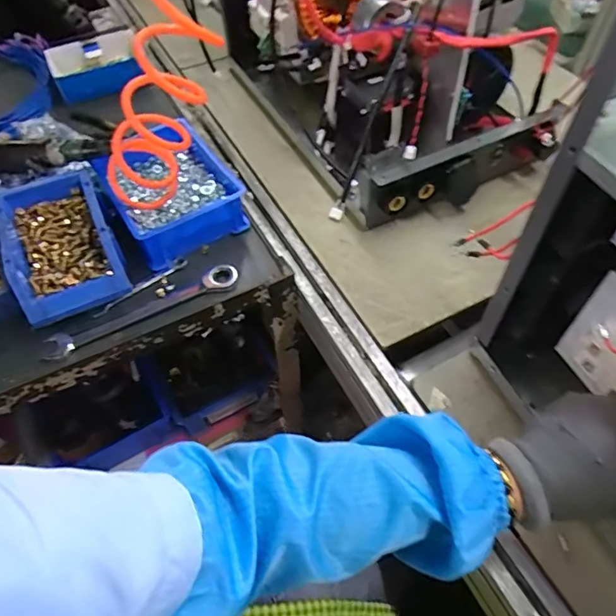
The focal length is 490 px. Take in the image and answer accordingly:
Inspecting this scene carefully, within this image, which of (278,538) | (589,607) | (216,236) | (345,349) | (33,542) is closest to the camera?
(33,542)

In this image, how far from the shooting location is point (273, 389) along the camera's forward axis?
898 mm

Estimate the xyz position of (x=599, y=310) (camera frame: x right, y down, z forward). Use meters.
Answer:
(0.241, 0.002, 0.401)

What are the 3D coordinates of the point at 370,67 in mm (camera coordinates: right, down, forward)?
(82, -317, 639)

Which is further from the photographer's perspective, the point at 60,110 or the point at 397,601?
the point at 60,110

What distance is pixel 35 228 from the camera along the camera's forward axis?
0.595m

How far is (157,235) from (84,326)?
0.134 metres

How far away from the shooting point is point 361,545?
0.322 metres

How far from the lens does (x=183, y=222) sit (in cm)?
58.3

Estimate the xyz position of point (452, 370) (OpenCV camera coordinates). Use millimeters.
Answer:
(158, 69, 534)

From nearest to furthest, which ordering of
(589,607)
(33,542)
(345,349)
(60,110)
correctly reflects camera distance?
(33,542), (589,607), (345,349), (60,110)

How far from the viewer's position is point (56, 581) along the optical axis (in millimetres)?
192

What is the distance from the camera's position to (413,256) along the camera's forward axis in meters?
0.637

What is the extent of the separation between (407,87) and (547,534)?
1.784ft

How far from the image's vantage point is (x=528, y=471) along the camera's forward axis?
0.338 meters

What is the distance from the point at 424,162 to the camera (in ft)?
1.919

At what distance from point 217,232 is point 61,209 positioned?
20.0 cm

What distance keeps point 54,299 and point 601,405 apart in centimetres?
54.2

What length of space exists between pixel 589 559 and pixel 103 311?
554mm

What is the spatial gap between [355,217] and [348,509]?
44.1cm

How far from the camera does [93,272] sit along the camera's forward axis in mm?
571

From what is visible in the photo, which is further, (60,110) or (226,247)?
(60,110)

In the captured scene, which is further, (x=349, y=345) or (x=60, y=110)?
(x=60, y=110)
